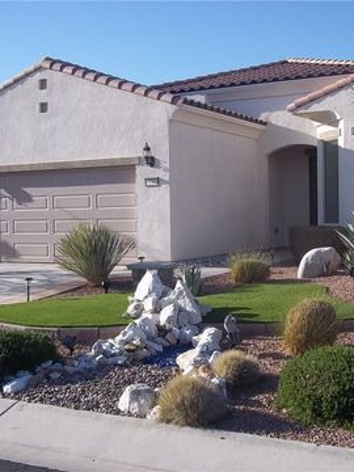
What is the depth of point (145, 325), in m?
8.617
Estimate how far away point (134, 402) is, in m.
6.324
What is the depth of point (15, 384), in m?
7.141
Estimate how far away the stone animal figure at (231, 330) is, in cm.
831.2
